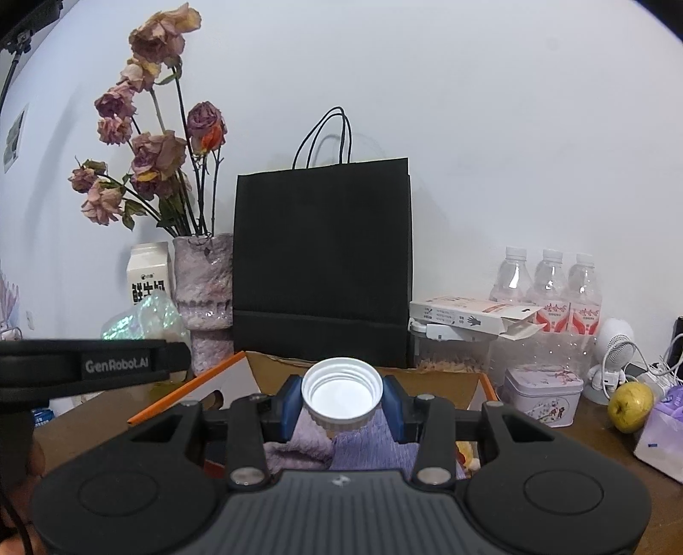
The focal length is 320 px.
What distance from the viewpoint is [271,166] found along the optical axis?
50.3 centimetres

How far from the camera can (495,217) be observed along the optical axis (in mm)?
427

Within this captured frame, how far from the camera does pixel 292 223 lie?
40.3cm

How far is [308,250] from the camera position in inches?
15.81

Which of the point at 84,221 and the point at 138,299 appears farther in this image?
the point at 84,221

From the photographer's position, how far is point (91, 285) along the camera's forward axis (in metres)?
0.706

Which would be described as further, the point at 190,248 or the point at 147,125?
the point at 147,125

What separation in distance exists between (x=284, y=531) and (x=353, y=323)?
35.6cm

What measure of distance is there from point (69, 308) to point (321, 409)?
1.110 metres

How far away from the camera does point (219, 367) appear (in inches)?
14.67

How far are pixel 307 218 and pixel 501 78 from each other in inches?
15.81

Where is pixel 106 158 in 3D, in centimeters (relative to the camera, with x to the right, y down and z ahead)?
(-63.8, -40.7, 61.0)

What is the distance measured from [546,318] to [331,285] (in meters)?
0.308

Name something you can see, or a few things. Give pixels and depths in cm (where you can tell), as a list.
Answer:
- small floral tin [542, 393]: 32.4 cm
- lilac packet [666, 427]
- yellow-green apple [632, 406]
- white ribbed plastic screw cap [342, 395]: 13.7 cm
- flat white card box [470, 318]: 34.1 cm

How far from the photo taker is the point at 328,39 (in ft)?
1.389

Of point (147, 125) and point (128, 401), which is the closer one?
point (128, 401)

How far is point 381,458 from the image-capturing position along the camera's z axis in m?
0.203

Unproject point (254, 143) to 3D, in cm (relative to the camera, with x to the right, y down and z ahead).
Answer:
(-15.9, -29.7, 50.2)
